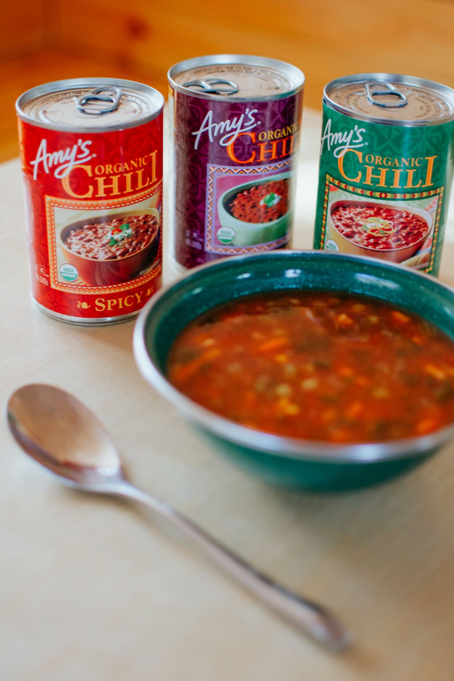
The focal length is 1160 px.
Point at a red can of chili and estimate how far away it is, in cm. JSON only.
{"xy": [92, 197], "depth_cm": 52.5}
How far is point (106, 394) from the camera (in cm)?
52.6
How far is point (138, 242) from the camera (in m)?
0.549
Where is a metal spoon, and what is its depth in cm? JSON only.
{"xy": [102, 474], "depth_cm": 47.2}
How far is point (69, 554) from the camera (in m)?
0.450
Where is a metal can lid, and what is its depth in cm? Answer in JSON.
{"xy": [89, 104], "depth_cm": 54.9}
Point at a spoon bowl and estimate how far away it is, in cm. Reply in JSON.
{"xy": [63, 436], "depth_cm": 48.2}
